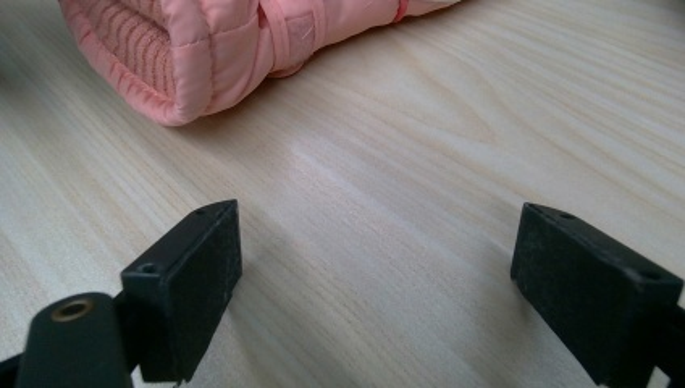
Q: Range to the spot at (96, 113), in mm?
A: 135
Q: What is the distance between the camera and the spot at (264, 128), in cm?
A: 13.1
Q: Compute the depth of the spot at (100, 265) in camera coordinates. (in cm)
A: 10.6
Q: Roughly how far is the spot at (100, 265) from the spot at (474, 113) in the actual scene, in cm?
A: 13.7
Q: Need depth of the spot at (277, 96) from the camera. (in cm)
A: 13.8
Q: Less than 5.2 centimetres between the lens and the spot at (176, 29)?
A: No.
